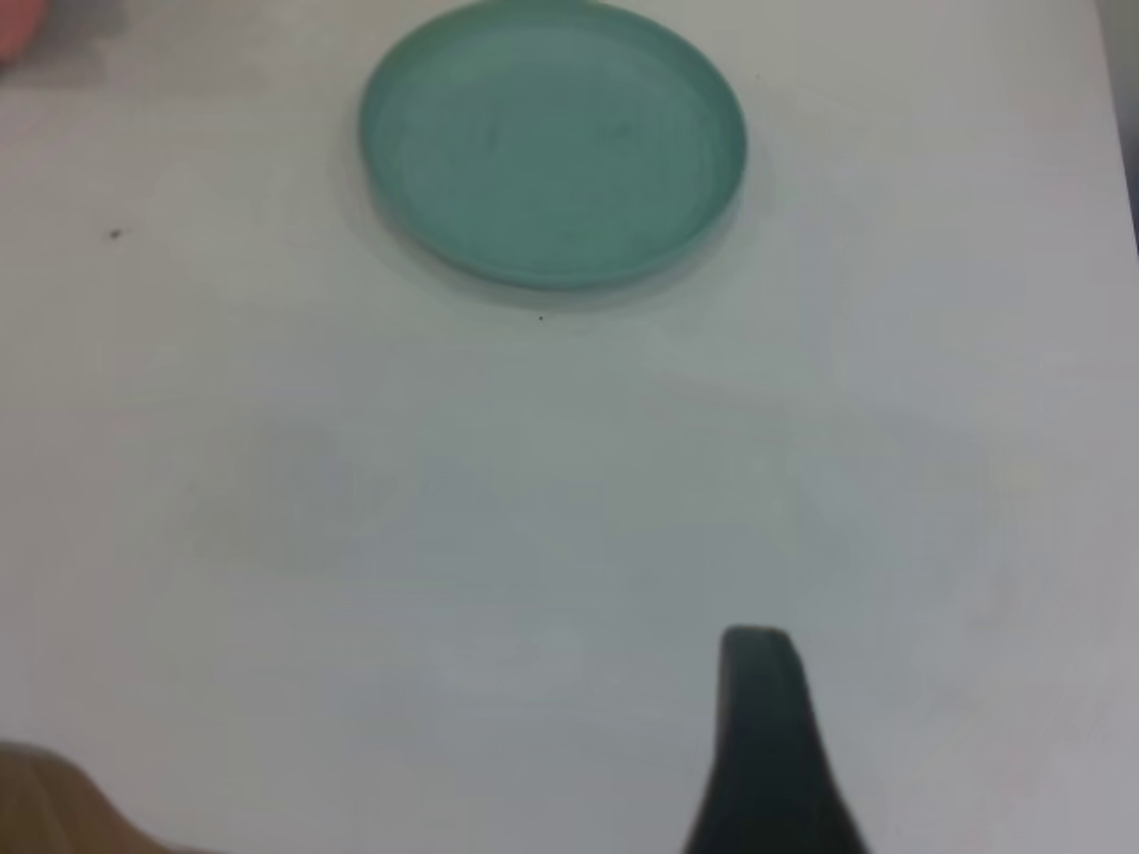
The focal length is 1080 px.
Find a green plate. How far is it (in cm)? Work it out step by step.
Position in the image: (552, 145)
Edges: (362, 145), (746, 145)
Apparent size = 746 − 362 = 384 px
Actual size ≈ 20.2 cm
Depth = focal length × actual size ÷ apparent size = 1080 × 20.2 ÷ 384 = 56.8 cm
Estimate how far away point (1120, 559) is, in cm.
48.2
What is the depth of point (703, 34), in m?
0.645
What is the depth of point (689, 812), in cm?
41.3
